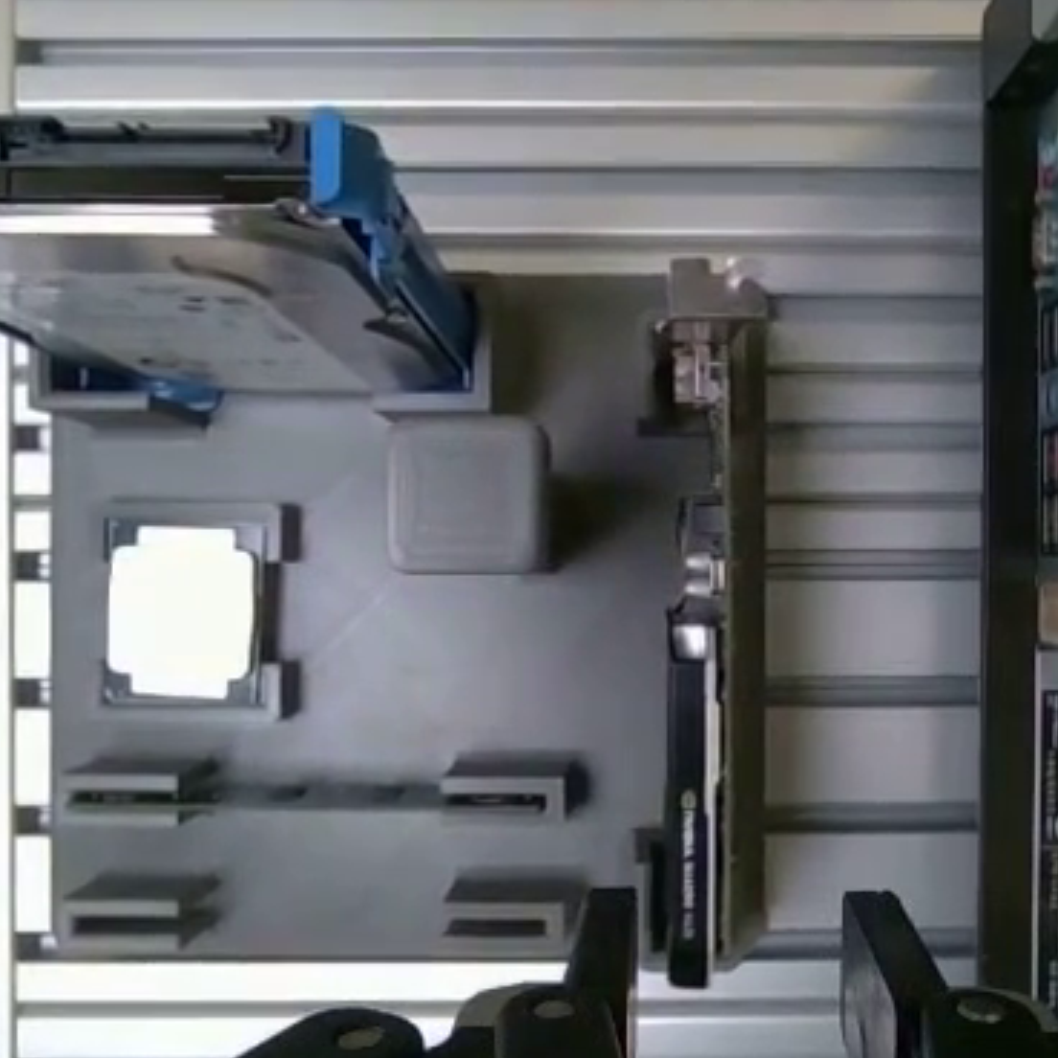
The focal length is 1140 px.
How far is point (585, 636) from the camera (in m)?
0.34
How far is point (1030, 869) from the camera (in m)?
0.33
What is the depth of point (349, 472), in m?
0.34
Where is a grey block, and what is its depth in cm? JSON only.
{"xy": [467, 478], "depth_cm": 20.6}
